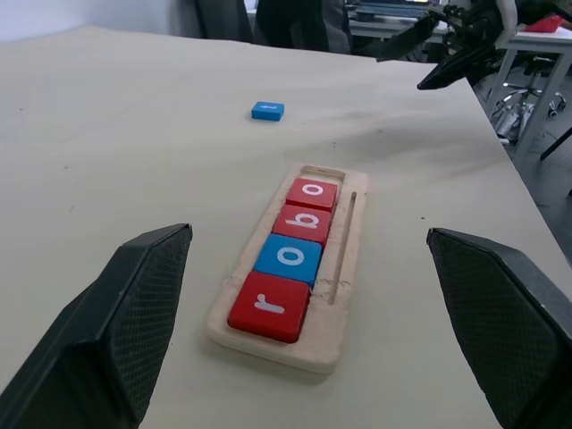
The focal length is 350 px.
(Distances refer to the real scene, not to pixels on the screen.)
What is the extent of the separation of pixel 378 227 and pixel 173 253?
0.625 feet

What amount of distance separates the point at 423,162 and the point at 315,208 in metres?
0.155

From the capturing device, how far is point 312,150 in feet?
1.137

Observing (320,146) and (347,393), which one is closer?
(347,393)

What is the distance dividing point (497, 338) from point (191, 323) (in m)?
0.142

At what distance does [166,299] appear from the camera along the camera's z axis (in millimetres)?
82

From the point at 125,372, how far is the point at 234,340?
102 mm

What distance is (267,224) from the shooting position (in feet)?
0.759

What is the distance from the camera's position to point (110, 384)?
0.061 meters

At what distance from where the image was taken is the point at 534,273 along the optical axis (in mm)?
68

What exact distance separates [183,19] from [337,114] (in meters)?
0.842

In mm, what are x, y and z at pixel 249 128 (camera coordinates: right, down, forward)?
(-41, -96, 385)

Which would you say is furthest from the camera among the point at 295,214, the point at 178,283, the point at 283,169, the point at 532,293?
the point at 283,169

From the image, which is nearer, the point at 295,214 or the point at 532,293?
the point at 532,293

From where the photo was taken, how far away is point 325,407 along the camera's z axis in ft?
0.478

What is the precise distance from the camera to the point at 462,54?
0.330 meters

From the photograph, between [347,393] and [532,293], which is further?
[347,393]

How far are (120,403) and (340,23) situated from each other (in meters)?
1.074

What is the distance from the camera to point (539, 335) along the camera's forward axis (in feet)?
0.197

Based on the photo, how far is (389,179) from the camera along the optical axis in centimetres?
31.1

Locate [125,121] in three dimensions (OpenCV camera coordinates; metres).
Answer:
(-0.176, -0.103, 0.381)

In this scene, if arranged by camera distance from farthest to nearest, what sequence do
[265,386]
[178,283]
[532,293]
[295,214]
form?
[295,214]
[265,386]
[178,283]
[532,293]

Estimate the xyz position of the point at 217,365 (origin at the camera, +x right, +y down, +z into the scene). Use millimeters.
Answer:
(-31, 67, 158)
